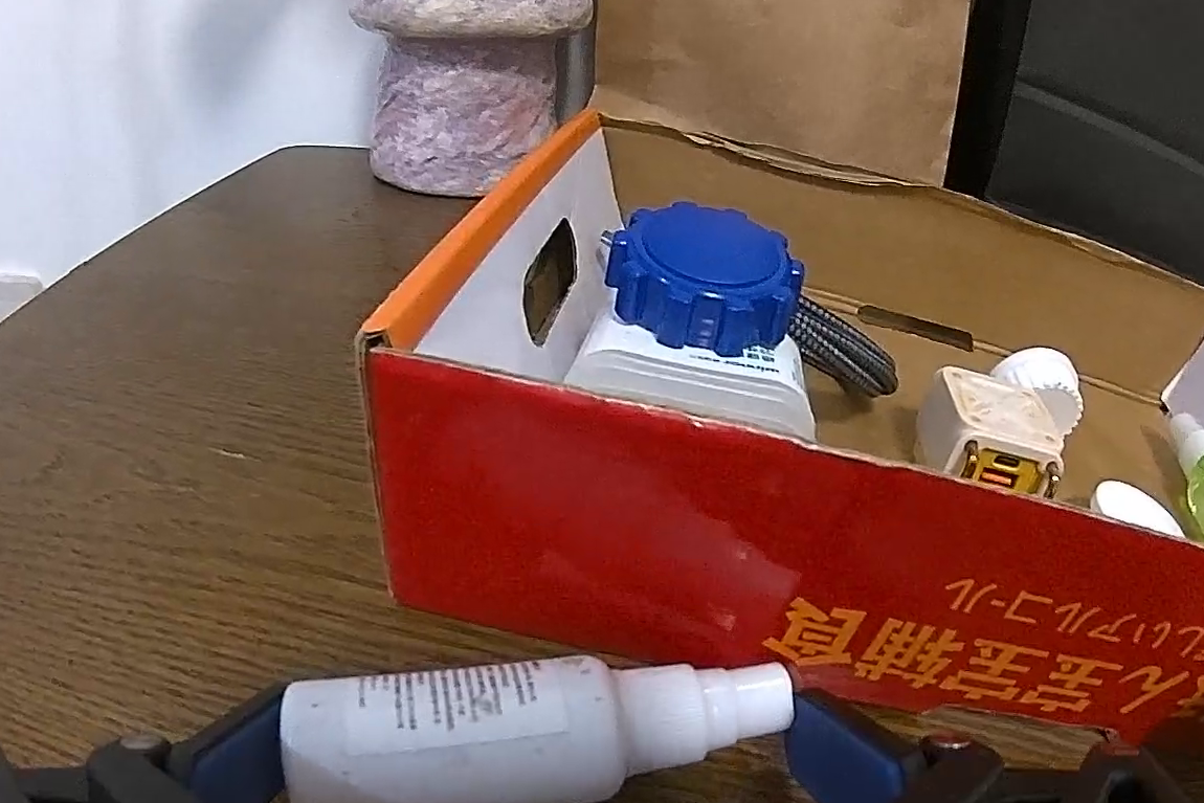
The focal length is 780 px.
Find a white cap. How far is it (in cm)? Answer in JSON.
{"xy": [1044, 370], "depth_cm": 23.6}
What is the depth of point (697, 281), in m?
0.192
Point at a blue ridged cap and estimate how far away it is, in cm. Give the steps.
Position in the image: (700, 275)
Endpoints: (607, 262), (800, 294)
Apparent size = sqrt((800 - 607)^2 + (294 - 262)^2) = 196 px
Real size ≈ 5.3 cm
Distance from the camera = focal length * real size / apparent size = 780 * 5.3 / 196 = 21.1 cm
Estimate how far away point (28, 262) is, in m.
0.654
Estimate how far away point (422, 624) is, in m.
0.182
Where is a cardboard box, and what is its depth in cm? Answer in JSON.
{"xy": [538, 507], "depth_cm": 15.0}
